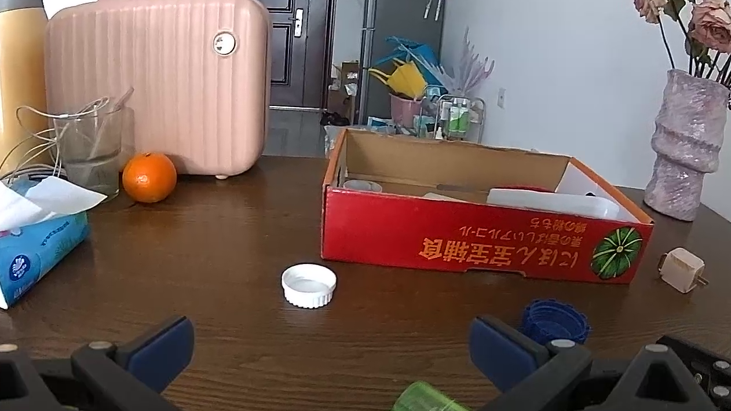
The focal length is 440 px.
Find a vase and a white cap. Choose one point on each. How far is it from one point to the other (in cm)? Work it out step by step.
Vase: pixel (687, 140), depth: about 50.4 cm
White cap: pixel (307, 285), depth: about 32.4 cm
Gap in the image plane: about 59.8 cm
Depth gap = 50.4 - 32.4 = 18.0 cm
Total distance = sqrt(gap in the image plane^2 + depth gap^2) = sqrt(59.8^2 + 18.0^2) = 62.5 cm
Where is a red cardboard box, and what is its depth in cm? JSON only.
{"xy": [391, 227], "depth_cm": 36.0}
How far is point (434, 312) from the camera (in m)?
0.321
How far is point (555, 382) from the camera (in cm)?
7.6
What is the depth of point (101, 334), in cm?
26.4
